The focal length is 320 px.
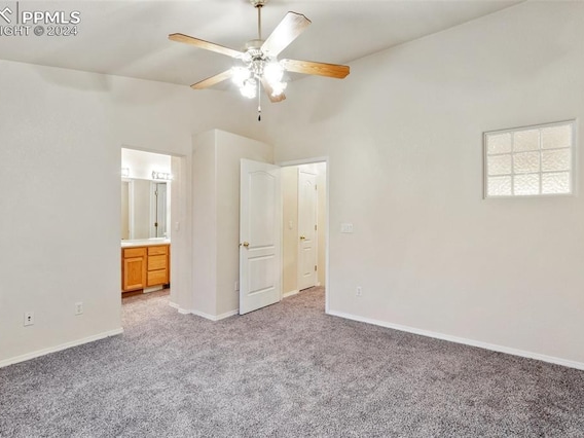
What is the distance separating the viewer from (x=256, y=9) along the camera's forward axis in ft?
8.56

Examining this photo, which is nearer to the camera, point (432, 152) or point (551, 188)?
point (551, 188)

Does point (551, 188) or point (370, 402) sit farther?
point (551, 188)

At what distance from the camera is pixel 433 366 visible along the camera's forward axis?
109 inches

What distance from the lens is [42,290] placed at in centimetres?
292

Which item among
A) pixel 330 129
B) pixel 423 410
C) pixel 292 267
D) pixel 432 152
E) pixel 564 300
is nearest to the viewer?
pixel 423 410

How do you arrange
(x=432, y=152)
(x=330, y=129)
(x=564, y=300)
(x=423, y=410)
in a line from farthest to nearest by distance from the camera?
(x=330, y=129) > (x=432, y=152) > (x=564, y=300) > (x=423, y=410)

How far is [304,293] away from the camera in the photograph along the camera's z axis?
17.3 feet

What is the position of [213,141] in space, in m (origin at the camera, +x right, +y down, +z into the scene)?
(-1.00, -0.98, 3.93)

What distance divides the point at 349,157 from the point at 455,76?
4.56 ft

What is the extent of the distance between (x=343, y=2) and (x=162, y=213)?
4734 millimetres

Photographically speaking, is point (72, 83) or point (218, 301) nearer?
point (72, 83)

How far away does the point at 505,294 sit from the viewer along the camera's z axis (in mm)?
3052

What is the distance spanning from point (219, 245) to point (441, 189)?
104 inches

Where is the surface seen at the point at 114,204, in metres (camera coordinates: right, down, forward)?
(-1.97, -0.16, 3.41)

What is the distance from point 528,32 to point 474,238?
1.91 m

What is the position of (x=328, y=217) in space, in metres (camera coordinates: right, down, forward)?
(0.48, -0.02, 4.20)

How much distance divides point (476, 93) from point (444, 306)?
7.19 ft

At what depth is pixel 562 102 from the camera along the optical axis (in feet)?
9.15

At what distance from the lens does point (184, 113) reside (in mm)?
4083

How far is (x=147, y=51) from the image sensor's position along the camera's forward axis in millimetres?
3022

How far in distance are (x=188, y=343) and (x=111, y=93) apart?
2811 millimetres

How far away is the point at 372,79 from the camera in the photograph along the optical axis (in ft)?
12.6
